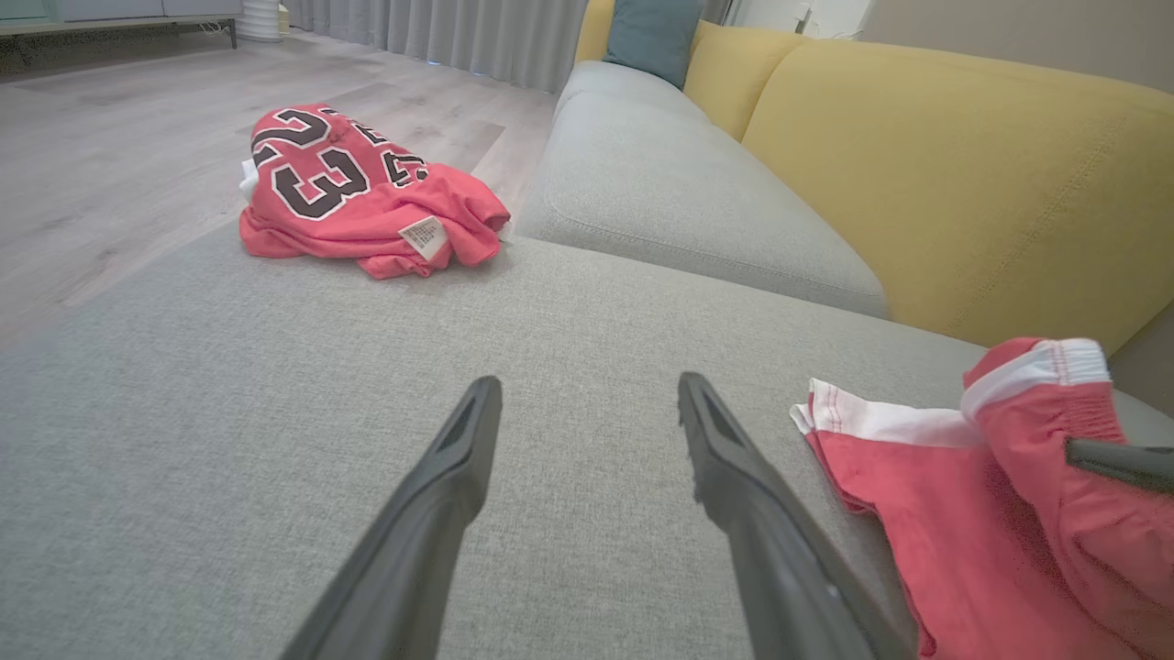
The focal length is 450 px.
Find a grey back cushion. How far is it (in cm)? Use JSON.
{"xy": [654, 24], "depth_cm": 233.4}
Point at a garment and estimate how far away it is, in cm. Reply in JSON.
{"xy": [348, 195], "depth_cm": 34.0}
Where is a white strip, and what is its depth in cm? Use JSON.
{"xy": [1061, 363], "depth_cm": 17.8}
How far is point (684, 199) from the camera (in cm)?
66.5
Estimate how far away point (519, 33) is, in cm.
315.4
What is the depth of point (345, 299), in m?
0.280
